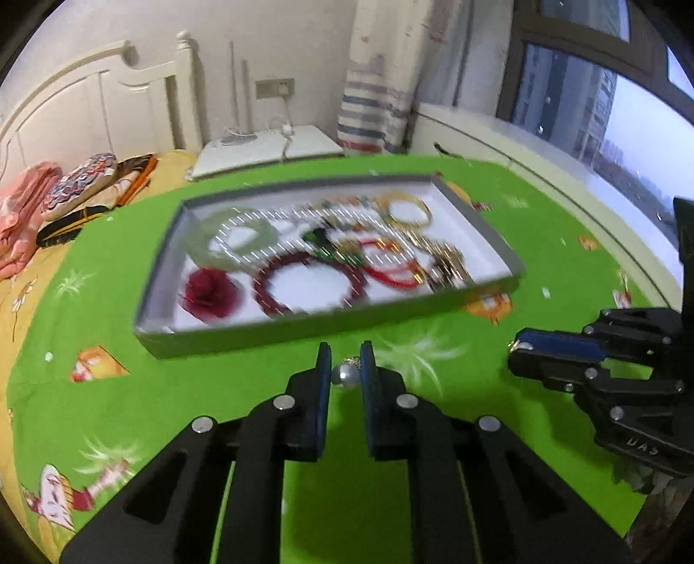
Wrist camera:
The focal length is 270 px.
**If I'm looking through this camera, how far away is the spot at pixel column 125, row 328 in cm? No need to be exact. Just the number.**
16

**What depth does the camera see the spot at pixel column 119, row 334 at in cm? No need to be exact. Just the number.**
15

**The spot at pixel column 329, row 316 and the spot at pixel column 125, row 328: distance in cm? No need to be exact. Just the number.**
17

